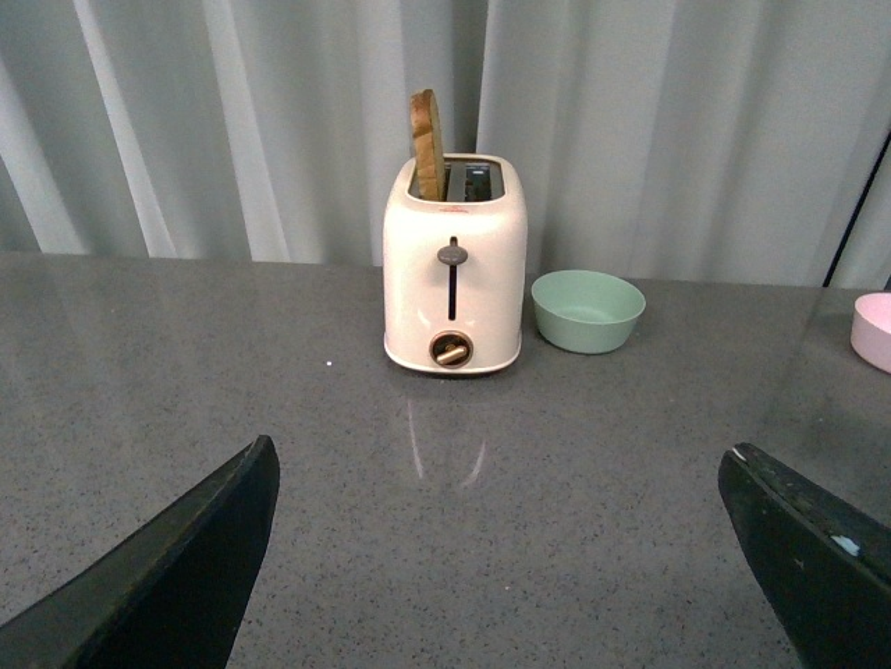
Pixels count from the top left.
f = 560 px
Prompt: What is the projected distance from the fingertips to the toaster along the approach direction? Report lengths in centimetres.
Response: 34.4 centimeters

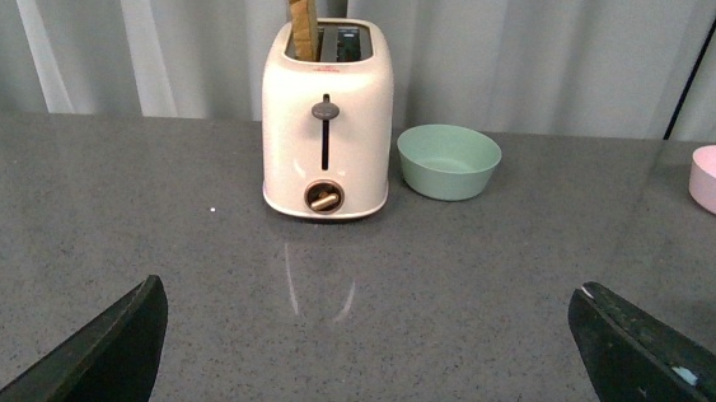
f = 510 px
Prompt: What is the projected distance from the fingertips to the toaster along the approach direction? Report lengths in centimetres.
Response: 34.6 centimeters

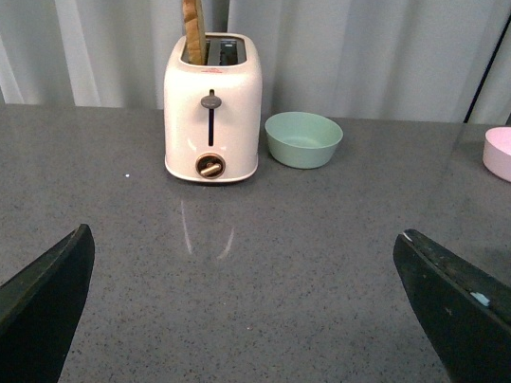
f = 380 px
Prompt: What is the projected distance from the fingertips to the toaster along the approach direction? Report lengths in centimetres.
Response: 34.2 centimeters

